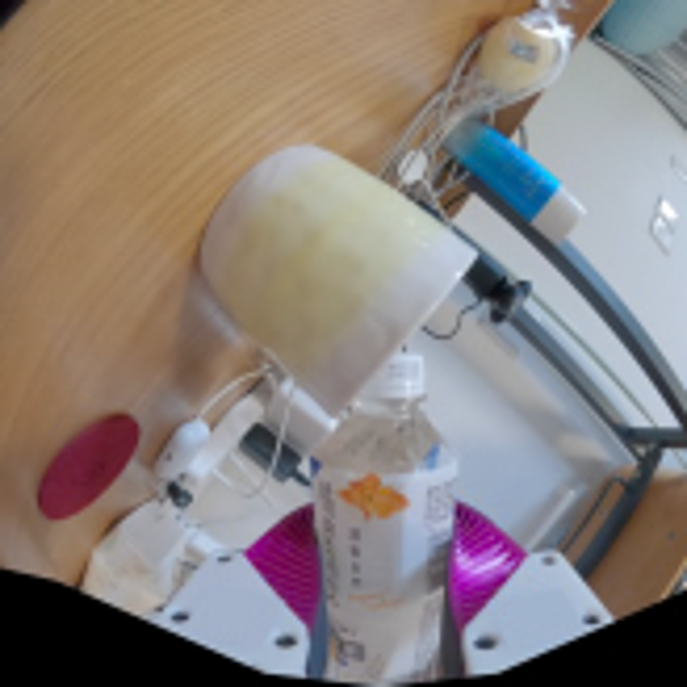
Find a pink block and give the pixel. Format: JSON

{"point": null}

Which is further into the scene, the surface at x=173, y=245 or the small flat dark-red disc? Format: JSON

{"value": "small flat dark-red disc"}

